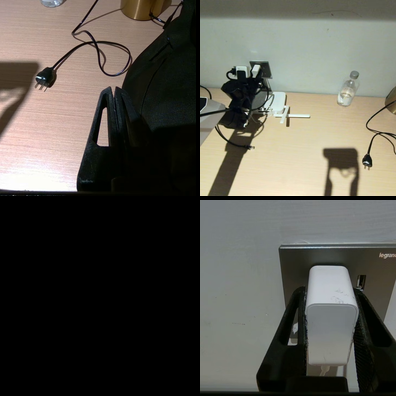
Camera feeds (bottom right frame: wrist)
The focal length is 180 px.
<question>The wall socket at (x=377, y=271) is how far from the camera? (Unit: millimeters) Use a full sentence.</question>
<answer>Seen from the camera, the wall socket at (x=377, y=271) lies at a depth of 134 millimetres.</answer>
<question>Find the depth of the spot at (x=317, y=295). (Unit: millimeters) Use a full sentence.</question>
<answer>The range from the camera to the spot at (x=317, y=295) is 100 millimetres.</answer>
<question>Depth of the adapter at (x=330, y=314) from the viewer? (Unit: millimeters) Use a full sentence.</question>
<answer>The range from the camera to the adapter at (x=330, y=314) is 96 millimetres.</answer>
<question>Estimate, in the real 3D scene, the distance from the wall socket at (x=377, y=271) to the adapter at (x=330, y=314). (Unit: millimeters) Use a full sentence.</question>
<answer>The segment joining the wall socket at (x=377, y=271) and the adapter at (x=330, y=314) has a length of 66 millimetres.</answer>
<question>What is the distance between the camera and the spot at (x=342, y=258)? (Unit: millimeters) Use a full sentence.</question>
<answer>The distance from the camera to the spot at (x=342, y=258) is 131 millimetres.</answer>
